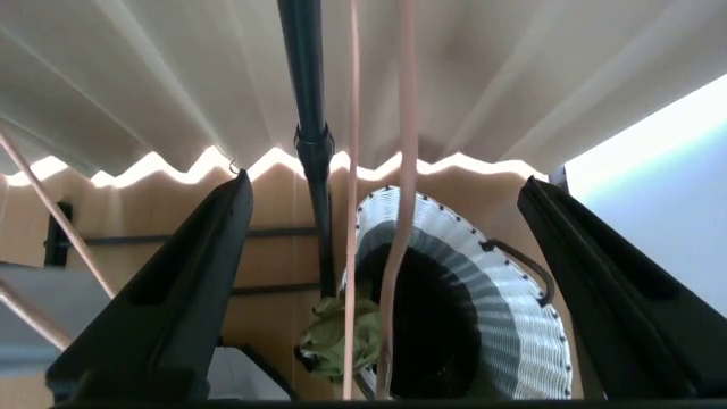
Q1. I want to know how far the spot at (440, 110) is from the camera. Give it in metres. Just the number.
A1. 0.823

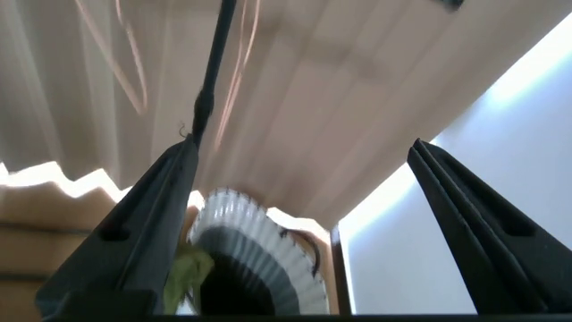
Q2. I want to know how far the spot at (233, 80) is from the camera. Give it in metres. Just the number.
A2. 0.758

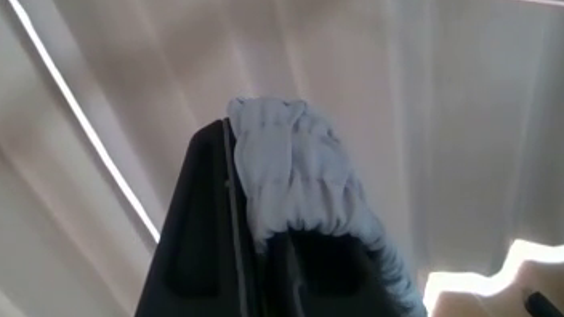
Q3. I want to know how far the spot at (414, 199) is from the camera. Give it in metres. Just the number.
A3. 0.817

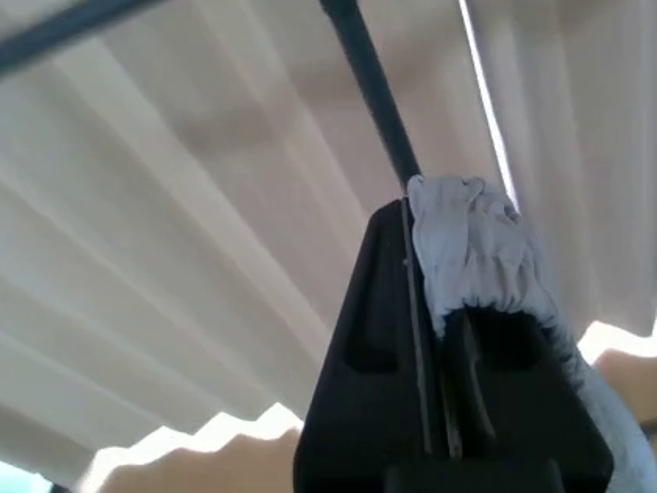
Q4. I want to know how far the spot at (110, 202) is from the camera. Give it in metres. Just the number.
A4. 0.693

